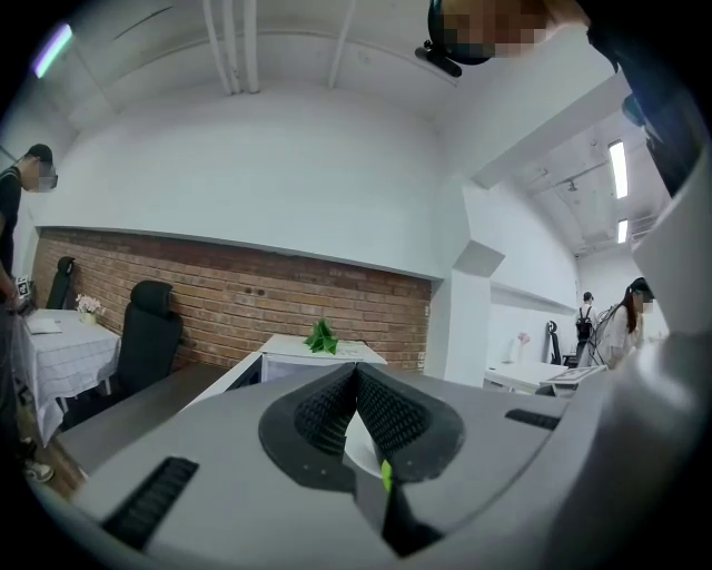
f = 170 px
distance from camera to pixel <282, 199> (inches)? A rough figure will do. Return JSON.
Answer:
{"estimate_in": 30}
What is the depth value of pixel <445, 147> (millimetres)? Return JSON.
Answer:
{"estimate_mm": 1174}
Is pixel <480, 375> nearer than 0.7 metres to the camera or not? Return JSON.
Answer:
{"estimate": false}
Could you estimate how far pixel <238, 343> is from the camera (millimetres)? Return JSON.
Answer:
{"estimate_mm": 741}
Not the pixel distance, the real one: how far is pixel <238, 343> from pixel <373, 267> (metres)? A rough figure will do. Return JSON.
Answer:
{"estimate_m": 0.83}
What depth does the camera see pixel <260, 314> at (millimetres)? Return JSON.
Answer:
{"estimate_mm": 797}
